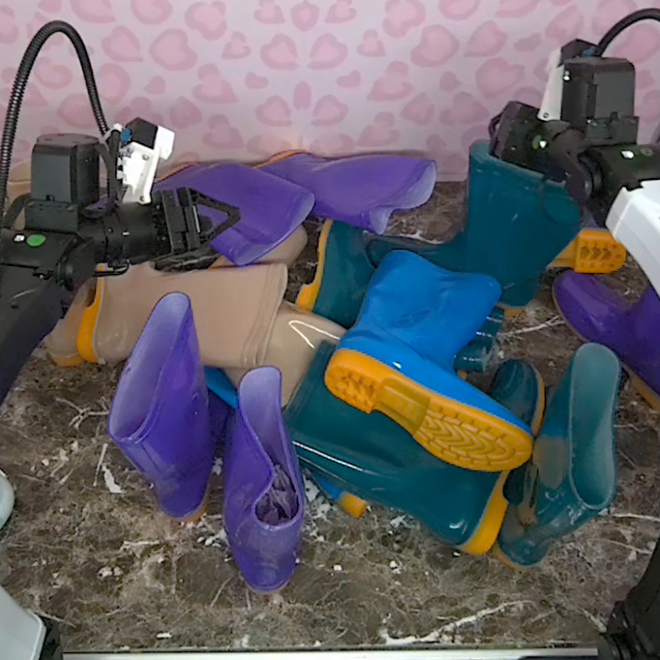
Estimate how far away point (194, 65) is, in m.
1.10
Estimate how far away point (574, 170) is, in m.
0.67
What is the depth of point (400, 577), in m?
0.83
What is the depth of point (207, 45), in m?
1.08
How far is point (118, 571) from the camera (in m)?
0.84
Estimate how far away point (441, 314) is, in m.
0.93
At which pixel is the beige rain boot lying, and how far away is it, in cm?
(245, 317), 94.4 cm
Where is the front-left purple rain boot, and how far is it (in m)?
(169, 430), 0.681 m
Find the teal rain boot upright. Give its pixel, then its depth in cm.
(522, 225), 102.7 cm
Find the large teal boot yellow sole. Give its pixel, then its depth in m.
(455, 496), 0.817 m
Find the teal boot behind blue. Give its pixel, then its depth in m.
(344, 260), 1.043 m
